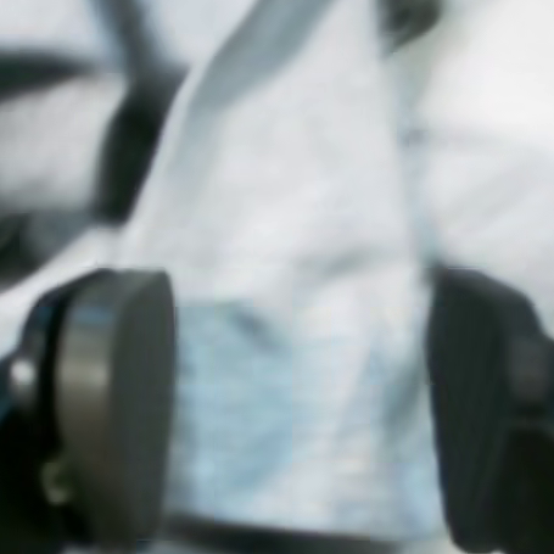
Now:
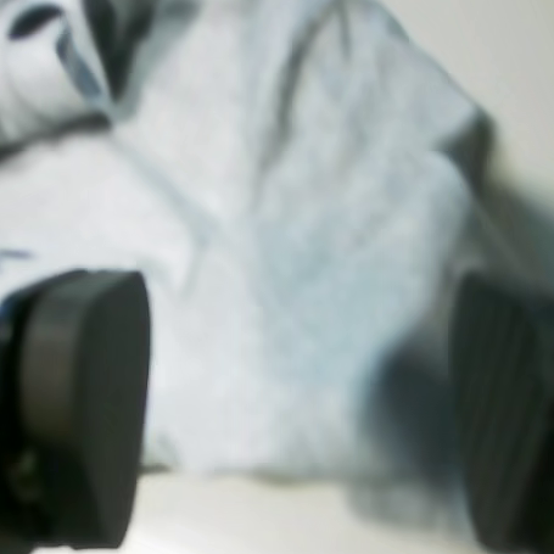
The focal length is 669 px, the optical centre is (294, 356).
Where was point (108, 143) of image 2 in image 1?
out of view
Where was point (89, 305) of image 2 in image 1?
on the gripper
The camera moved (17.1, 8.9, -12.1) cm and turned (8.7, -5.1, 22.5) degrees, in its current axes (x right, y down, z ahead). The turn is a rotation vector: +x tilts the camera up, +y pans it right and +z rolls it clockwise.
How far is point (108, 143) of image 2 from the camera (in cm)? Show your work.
Match in image 1: out of view, so can't triangulate
Depth ≈ 27.7 cm
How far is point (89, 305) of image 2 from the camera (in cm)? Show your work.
Match in image 1: it moves with the camera, so can't triangulate
Depth ≈ 8.5 cm
